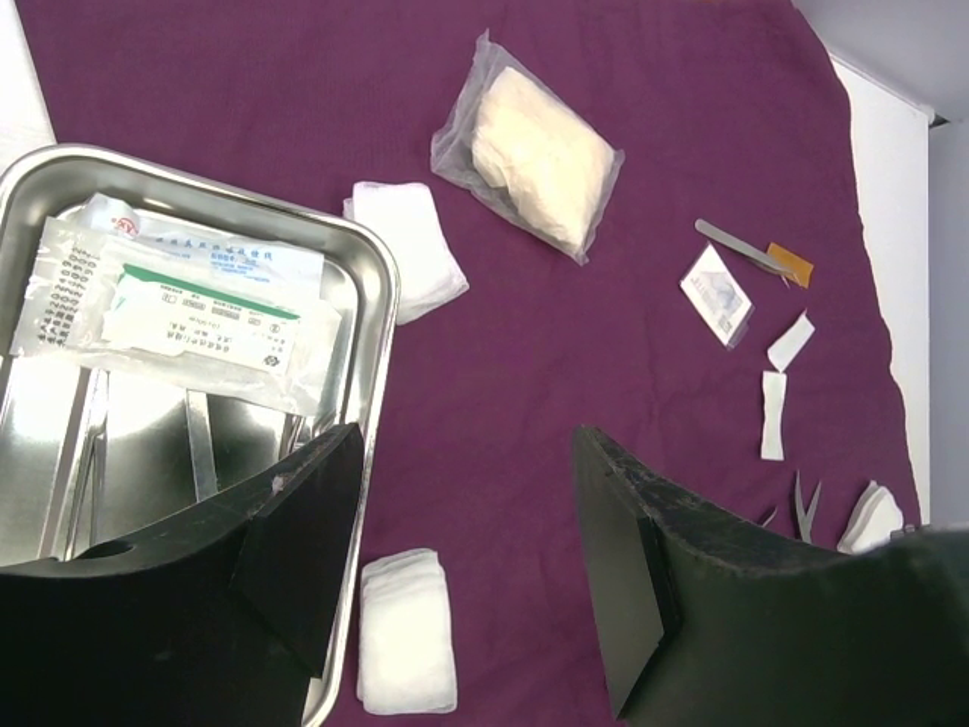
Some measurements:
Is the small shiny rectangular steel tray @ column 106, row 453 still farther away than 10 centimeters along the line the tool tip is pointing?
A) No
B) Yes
A) No
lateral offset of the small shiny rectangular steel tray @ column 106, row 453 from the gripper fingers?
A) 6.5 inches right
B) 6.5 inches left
B) 6.5 inches left
